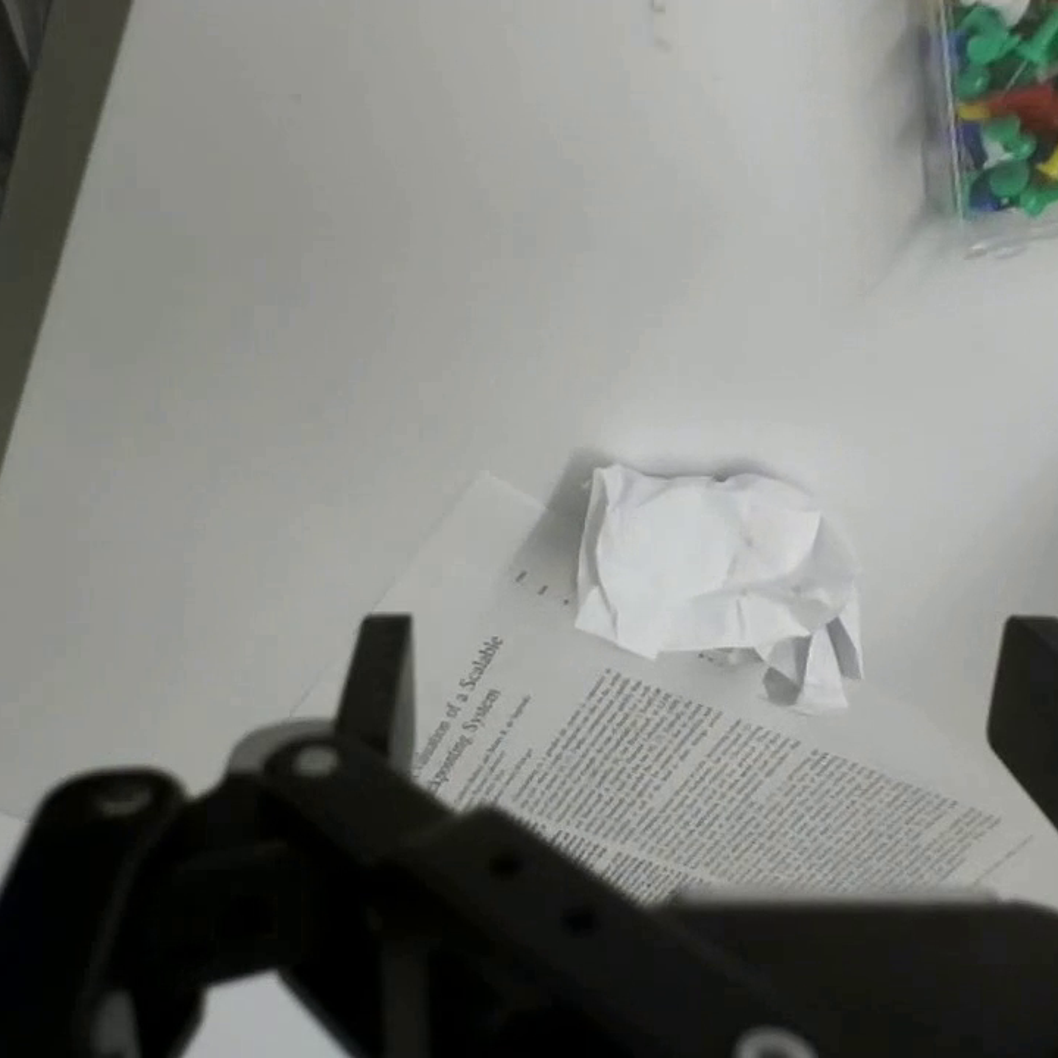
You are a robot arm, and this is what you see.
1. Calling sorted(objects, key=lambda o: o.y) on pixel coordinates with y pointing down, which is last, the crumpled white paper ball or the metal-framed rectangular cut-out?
the crumpled white paper ball
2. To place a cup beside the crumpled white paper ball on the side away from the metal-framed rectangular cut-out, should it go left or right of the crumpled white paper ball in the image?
right
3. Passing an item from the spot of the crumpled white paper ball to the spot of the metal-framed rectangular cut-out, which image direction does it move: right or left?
left
